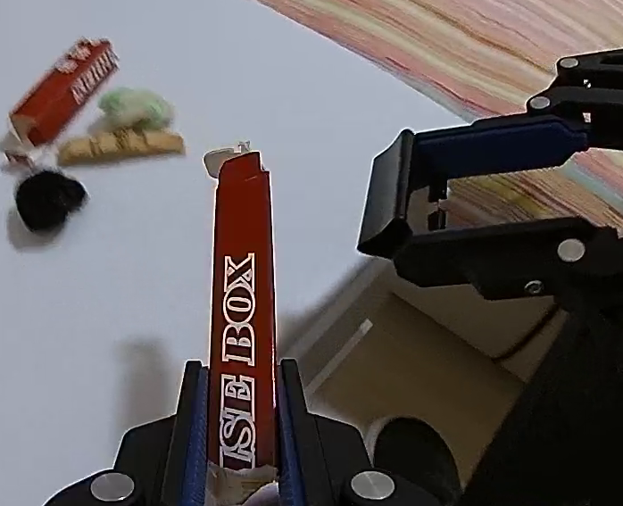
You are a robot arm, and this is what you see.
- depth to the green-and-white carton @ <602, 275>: not found
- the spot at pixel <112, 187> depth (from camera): 231 millimeters
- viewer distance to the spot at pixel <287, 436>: 93 millimeters
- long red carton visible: yes
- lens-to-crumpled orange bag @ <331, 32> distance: crumpled orange bag not found
